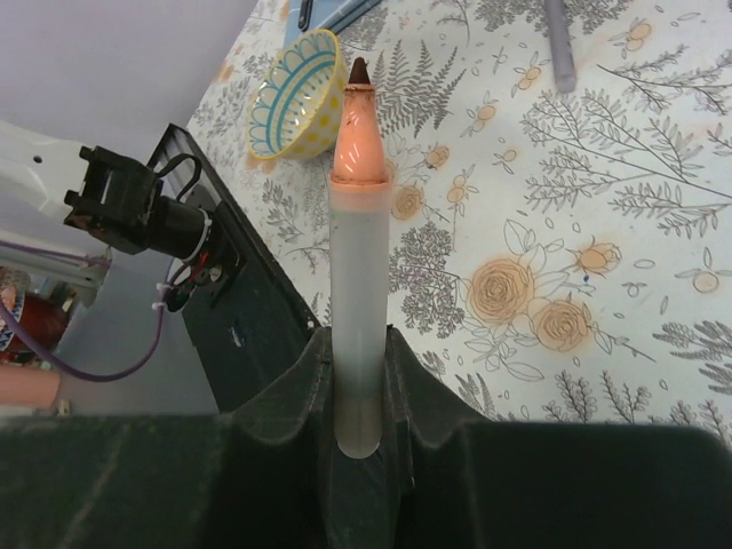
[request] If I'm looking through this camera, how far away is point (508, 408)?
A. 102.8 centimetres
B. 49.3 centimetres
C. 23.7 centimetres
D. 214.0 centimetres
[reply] C
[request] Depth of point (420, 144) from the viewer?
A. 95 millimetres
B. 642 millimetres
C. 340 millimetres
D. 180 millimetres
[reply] C
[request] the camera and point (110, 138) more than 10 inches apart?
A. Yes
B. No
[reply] A
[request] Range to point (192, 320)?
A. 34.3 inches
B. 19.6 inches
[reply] B
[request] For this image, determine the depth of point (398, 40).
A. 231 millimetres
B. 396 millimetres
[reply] B
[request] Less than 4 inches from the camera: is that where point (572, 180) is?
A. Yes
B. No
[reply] B
